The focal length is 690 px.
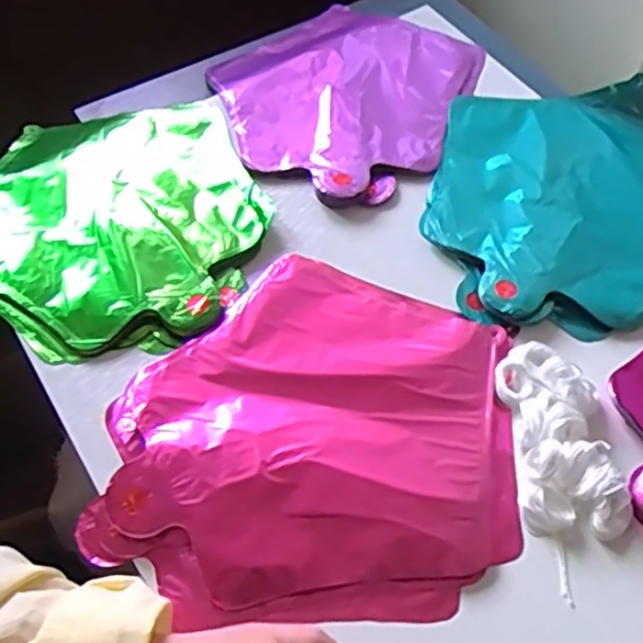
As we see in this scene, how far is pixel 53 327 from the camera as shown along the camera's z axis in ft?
1.58

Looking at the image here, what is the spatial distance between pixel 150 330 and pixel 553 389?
0.28 meters

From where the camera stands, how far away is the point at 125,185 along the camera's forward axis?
61.2 cm

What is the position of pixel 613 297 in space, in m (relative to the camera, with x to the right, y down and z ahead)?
(0.210, -0.017, 0.503)

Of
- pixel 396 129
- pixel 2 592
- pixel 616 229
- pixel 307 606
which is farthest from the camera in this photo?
pixel 396 129

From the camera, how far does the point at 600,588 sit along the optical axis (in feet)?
1.32

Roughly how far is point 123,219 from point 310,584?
0.37 meters

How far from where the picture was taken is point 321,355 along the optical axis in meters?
0.48

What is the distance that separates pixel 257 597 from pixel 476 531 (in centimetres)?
13.3

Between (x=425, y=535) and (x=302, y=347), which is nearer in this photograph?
(x=425, y=535)

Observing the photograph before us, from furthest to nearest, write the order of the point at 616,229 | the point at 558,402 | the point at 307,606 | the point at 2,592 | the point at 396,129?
1. the point at 396,129
2. the point at 616,229
3. the point at 558,402
4. the point at 307,606
5. the point at 2,592

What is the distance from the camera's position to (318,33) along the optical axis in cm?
69.5

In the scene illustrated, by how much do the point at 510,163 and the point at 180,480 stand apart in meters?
0.37

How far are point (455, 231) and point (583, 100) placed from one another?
0.20 meters

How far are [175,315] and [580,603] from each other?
1.024 feet

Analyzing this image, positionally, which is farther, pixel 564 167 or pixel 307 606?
pixel 564 167

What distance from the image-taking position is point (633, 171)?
23.04 inches

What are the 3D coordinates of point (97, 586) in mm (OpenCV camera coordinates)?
(-123, 146, 380)

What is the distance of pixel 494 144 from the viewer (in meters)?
0.58

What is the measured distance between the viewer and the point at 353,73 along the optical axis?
2.086 feet

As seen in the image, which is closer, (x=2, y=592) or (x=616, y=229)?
(x=2, y=592)

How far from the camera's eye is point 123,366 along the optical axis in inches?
18.57

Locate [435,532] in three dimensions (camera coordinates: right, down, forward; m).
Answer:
(0.067, 0.124, 0.408)
